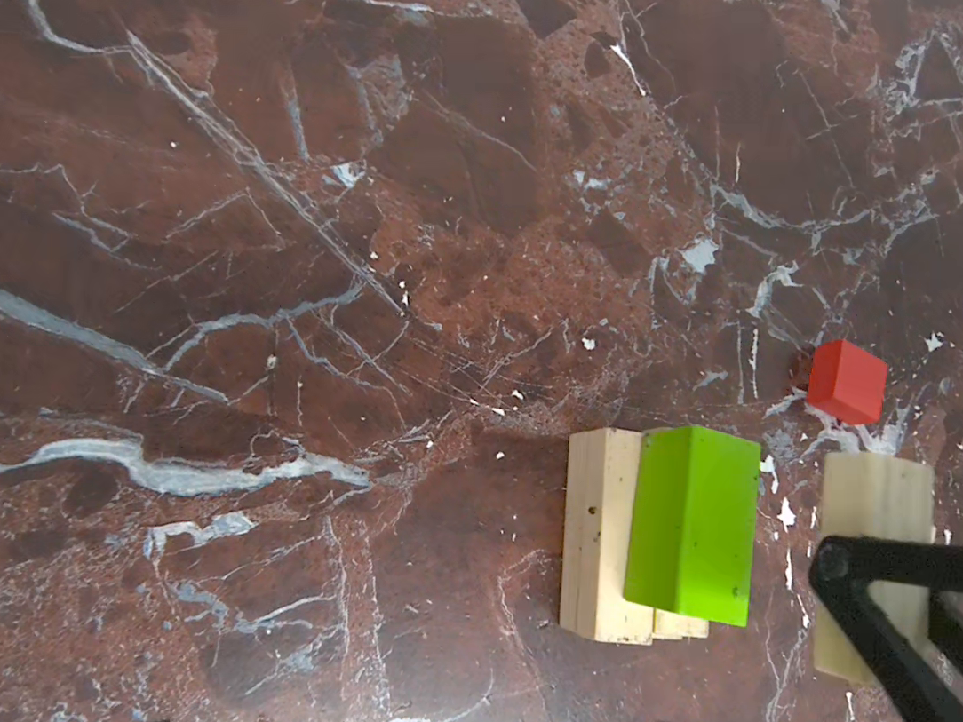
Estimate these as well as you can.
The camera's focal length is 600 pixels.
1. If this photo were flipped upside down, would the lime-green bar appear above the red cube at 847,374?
yes
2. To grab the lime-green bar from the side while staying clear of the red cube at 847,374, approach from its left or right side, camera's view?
left
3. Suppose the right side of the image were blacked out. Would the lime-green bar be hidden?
yes
